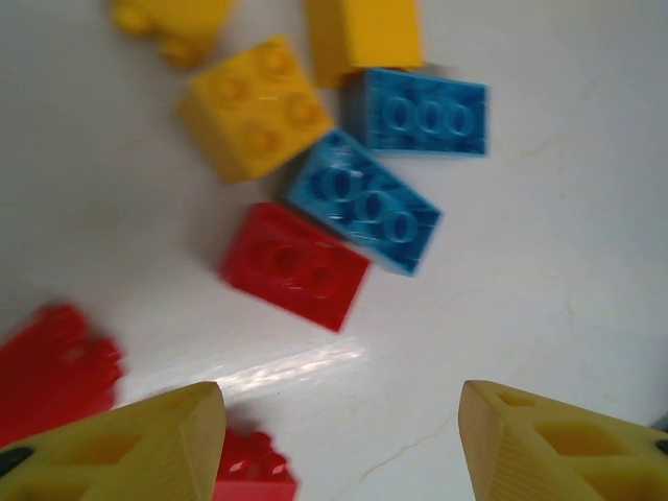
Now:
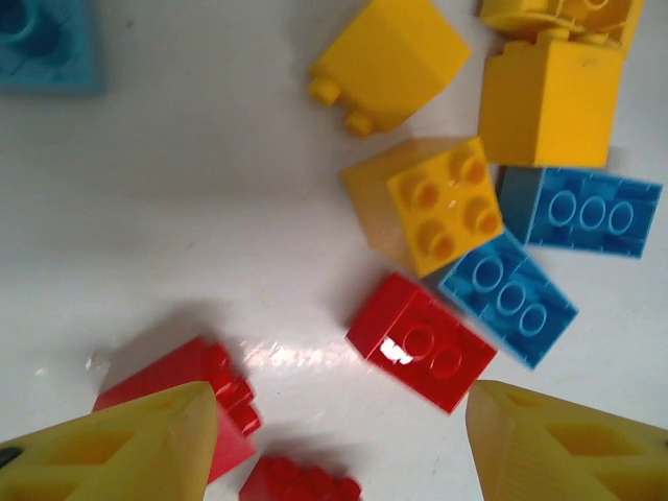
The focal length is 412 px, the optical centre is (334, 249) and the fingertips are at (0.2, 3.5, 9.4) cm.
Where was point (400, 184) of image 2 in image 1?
[209, 85]
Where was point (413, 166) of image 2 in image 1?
[218, 66]
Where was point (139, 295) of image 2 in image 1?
out of view
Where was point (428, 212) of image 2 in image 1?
[245, 111]
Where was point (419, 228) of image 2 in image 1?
[240, 129]
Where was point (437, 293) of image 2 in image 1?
[296, 210]
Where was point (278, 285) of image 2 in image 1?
[128, 235]
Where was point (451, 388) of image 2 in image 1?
[334, 306]
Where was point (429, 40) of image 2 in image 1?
out of view
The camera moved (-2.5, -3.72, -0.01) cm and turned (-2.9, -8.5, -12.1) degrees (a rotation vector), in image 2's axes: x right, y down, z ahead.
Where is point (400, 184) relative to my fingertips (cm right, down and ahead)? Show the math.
Match in image 1: (209, 85)
Lens distortion: small
Corrected for the turn = (209, 85) rotated by (2.9, 8.5, 12.1) degrees = (309, 49)
Parallax in y = 49 - 184 = -135 px
Pixels from centre = 49 - 249 = -200 px
Depth = (focal length · move down - pixels from centre · move ahead) / parallax = (412 · (-3.72) - (-200) · (-0.01)) / (-135) = (-1532.64 - 2) / (-135) = -1534.64 / (-135) = 11.4 cm
Right of the camera = (x - centre x) · depth / focal length = (400 - 334) · 11.4 / 412 = 1.8 cm
Down from the camera = (y - centre y) · depth / focal length = (184 - 249) · 11.4 / 412 = -1.8 cm
From the fingertips = (right, down, depth) - fingertips = (1.8, -1.8, 11.4) - (0.2, 3.5, 9.4) = (1.6, -5.3, 2.0) cm
Would the fingertips close on that exact spot? no
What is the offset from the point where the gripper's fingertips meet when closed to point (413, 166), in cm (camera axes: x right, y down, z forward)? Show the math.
Match in image 1: (218, 66)
Lens distortion: small
Corrected for the turn = (218, 66) rotated by (2.9, 8.5, 12.1) degrees = (322, 31)
Parallax in y = 31 - 166 = -135 px
Pixels from centre = 31 - 249 = -218 px
Depth = (focal length · move down - pixels from centre · move ahead) / parallax = (412 · (-3.72) - (-218) · (-0.01)) / (-135) = (-1532.64 - 2.18) / (-135) = -1534.82 / (-135) = 11.4 cm
Right of the camera = (x - centre x) · depth / focal length = (413 - 334) · 11.4 / 412 = 2.2 cm
Down from the camera = (y - centre y) · depth / focal length = (166 - 249) · 11.4 / 412 = -2.3 cm
From the fingertips = (right, down, depth) - fingertips = (2.2, -2.3, 11.4) - (0.2, 3.5, 9.4) = (2.0, -5.8, 2.0) cm
Would the fingertips close on that exact spot? no
